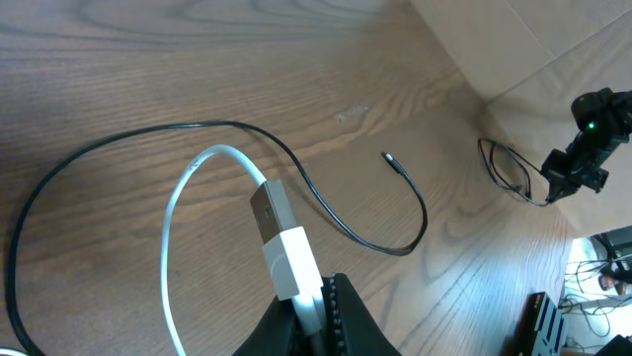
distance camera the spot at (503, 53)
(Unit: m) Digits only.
0.77
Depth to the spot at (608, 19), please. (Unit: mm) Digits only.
635
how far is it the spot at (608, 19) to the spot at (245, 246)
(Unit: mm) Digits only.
820
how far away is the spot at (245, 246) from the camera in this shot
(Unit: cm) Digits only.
32
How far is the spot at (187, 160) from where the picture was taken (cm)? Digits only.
32
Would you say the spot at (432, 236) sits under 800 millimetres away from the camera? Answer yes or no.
yes
